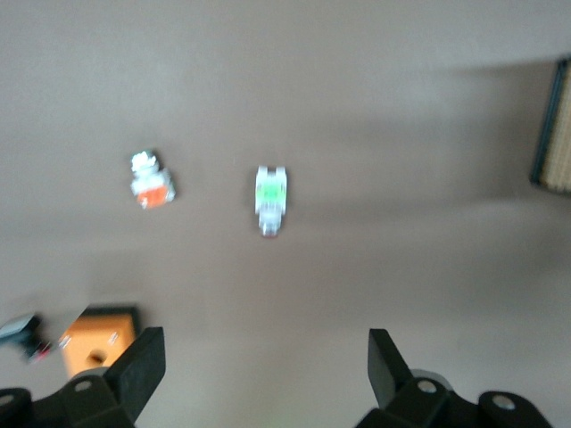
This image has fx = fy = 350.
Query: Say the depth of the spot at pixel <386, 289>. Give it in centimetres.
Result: 50.1
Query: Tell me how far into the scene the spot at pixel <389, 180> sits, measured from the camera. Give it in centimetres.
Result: 44.9
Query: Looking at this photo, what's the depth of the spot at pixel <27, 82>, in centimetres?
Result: 38.3
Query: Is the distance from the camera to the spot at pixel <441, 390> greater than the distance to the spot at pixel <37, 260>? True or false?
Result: False.
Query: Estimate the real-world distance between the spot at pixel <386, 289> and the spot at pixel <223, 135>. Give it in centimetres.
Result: 31.1
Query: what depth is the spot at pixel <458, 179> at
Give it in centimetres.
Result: 45.5
